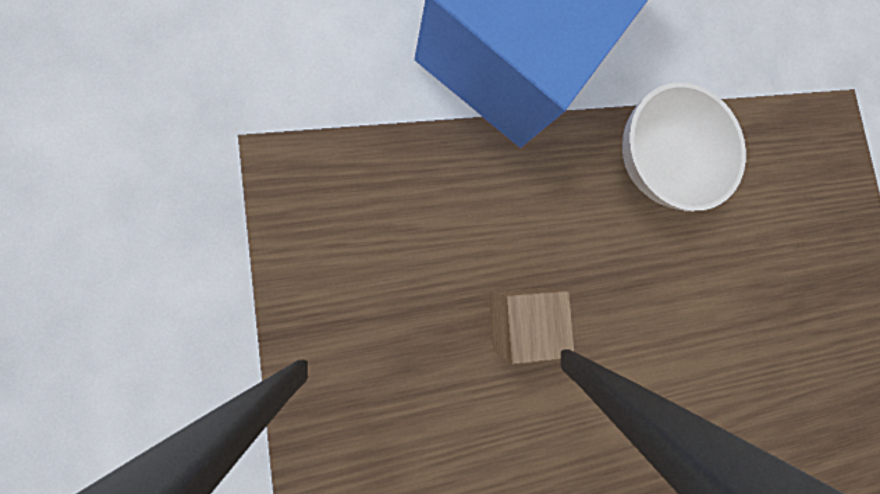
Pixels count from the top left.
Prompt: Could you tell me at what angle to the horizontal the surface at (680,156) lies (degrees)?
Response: 1

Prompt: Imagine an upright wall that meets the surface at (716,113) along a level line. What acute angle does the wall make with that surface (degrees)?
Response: 15

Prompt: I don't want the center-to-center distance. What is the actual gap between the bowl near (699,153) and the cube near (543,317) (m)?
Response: 0.083

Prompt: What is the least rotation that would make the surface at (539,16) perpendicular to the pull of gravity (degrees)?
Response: 0

